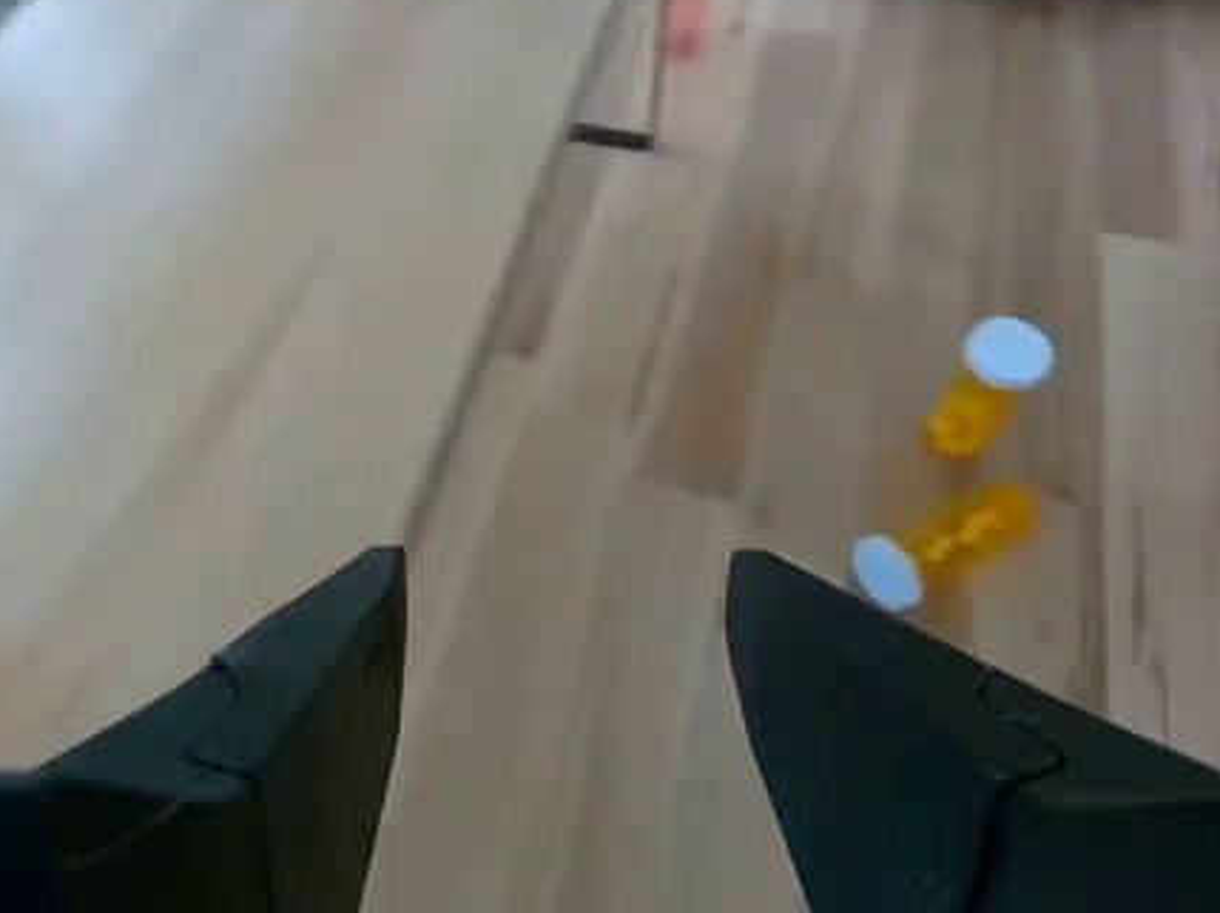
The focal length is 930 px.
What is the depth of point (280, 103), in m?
0.277
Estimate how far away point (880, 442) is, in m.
0.367
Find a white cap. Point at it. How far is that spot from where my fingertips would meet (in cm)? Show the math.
Where the fingertips would meet: pixel (586, 595), depth ≈ 11.0 cm
White cap: pixel (1010, 354), depth ≈ 31.1 cm
Forward = object depth − fingertip depth = 31.1 − 11.0 = 20.1 cm
Right of the fingertips ≈ 16.3 cm
Down from the fingertips ≈ -4.6 cm
Straight-line distance = √(forward² + right² + down²) = √(20.1² + 16.3² + (-4.6)²) = 26.3 cm
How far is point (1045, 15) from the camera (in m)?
0.492
